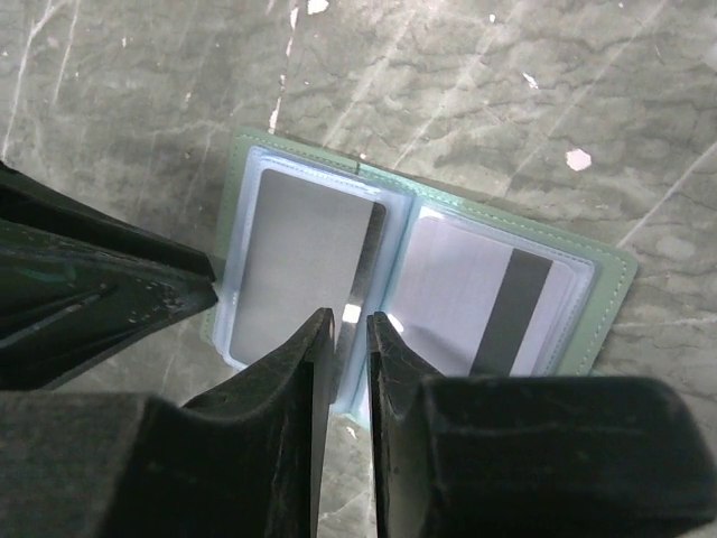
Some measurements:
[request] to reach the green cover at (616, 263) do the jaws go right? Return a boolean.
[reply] true
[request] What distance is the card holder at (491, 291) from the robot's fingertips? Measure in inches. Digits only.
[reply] 1.8
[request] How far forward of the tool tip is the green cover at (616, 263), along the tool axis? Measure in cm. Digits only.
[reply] 0.9
